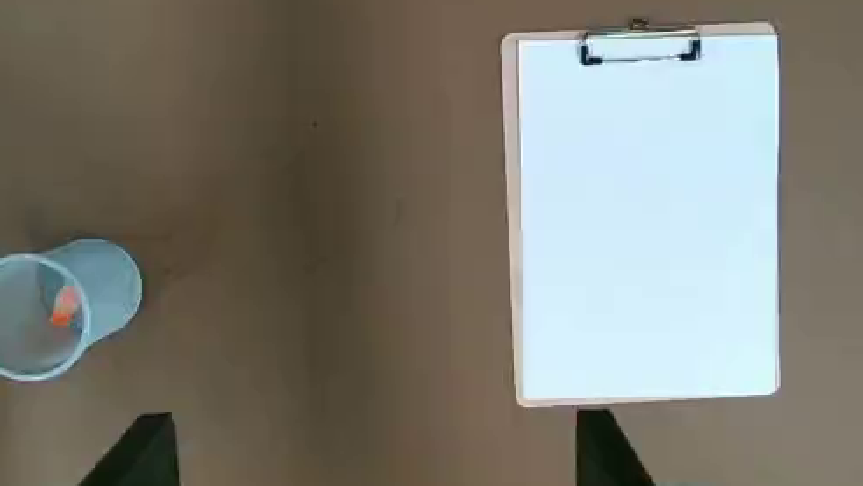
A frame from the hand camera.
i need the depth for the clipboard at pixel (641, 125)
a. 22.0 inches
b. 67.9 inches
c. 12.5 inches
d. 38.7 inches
a

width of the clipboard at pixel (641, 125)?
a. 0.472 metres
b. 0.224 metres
b

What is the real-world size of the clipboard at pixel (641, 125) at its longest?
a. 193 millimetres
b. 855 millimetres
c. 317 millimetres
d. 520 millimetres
c

